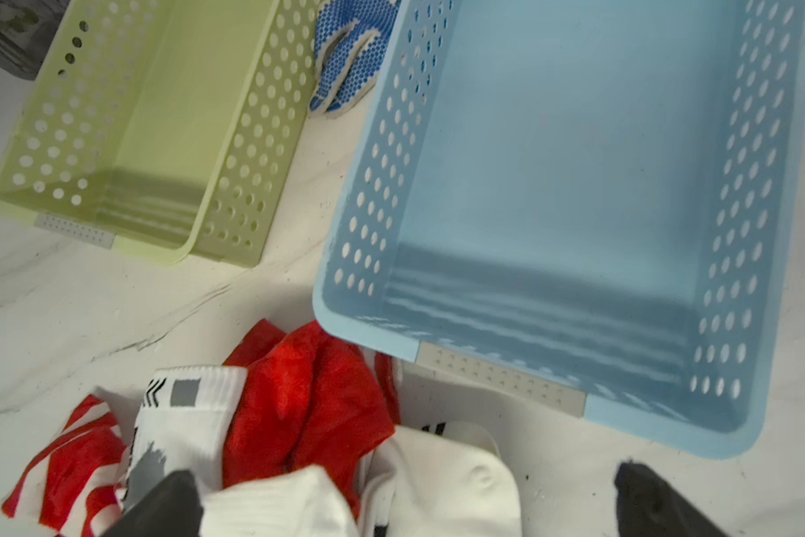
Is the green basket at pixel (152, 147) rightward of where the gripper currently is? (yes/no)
no

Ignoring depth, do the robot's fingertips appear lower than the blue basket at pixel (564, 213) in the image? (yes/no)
yes

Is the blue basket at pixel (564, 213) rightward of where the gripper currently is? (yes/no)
yes

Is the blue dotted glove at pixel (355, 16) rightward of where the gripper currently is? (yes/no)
no

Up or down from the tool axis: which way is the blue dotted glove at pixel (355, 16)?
up

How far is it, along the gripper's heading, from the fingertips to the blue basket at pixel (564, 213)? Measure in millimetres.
around 213 millimetres

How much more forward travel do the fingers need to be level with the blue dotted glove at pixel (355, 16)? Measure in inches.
around 14 inches

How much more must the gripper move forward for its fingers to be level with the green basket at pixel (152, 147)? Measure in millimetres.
around 347 millimetres

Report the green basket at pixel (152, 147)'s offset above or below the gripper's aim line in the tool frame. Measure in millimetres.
down 30 millimetres

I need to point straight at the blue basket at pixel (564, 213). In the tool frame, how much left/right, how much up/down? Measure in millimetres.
right 105 millimetres / down 33 millimetres

